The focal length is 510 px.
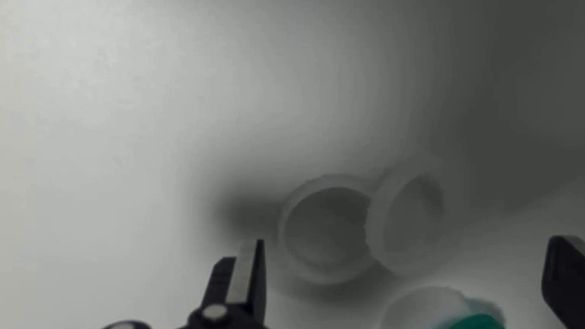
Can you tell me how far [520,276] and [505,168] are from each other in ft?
0.17

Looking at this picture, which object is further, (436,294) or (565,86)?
(436,294)

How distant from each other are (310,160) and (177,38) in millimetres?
60

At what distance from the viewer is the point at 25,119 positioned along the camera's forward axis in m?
0.17

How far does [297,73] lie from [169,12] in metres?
0.04

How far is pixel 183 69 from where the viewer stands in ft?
0.55

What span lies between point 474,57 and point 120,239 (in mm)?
139

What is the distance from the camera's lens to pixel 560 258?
150mm

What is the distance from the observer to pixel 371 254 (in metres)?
0.20

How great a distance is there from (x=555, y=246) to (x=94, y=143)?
151 millimetres

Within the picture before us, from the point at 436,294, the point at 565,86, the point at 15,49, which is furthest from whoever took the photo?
the point at 436,294

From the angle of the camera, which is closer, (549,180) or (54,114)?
(54,114)

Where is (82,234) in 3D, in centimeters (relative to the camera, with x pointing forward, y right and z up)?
(18.1, -7.4, -2.5)

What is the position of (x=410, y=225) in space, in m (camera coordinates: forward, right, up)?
(0.195, 0.046, -0.024)

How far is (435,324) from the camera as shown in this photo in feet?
0.66

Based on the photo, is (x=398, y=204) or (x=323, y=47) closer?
(x=323, y=47)

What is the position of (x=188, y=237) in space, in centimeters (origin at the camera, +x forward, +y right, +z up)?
(18.6, -3.8, -2.7)

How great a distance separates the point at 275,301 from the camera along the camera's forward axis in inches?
7.84

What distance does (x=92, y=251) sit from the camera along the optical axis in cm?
18.4

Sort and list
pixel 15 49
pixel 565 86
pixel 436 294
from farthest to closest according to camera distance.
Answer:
pixel 436 294
pixel 565 86
pixel 15 49

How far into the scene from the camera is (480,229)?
0.655ft

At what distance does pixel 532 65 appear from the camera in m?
0.18

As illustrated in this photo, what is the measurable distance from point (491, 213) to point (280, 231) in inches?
3.27
